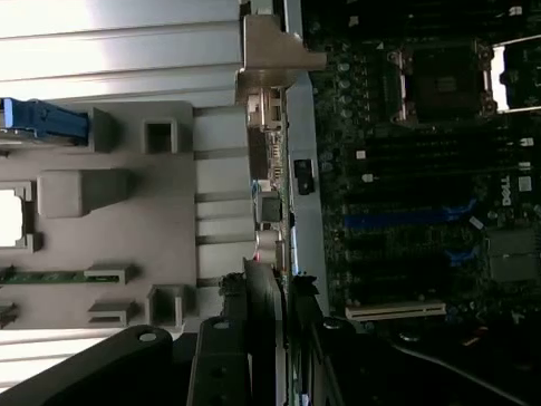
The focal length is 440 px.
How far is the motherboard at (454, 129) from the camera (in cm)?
39.6
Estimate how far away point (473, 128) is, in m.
0.39
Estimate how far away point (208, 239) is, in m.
0.41
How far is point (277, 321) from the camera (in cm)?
13.2
